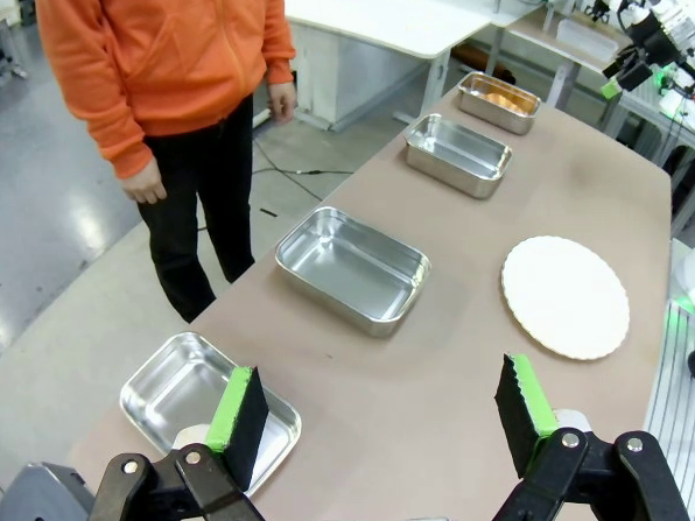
depth reading for the spot at pixel 660,64 (cm): 49.7
camera proximity the spot at pixel 283,338 vs the spot at pixel 16,336: spot at pixel 283,338
farther from lens, the spot at pixel 413,371 or the spot at pixel 109,289: spot at pixel 109,289
